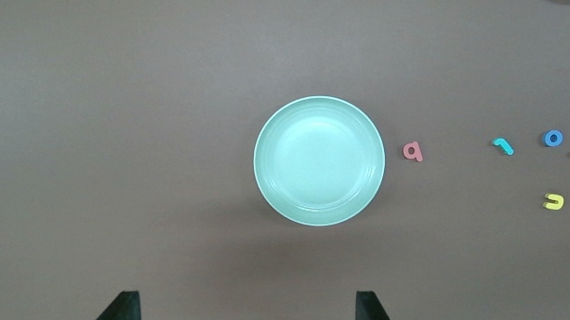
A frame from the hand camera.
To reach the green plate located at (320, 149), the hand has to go right.
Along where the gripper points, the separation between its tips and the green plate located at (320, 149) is 16.0 inches.
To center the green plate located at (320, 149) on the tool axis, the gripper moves 3.3 inches right and 1.7 inches up.
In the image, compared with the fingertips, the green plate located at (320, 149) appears higher.
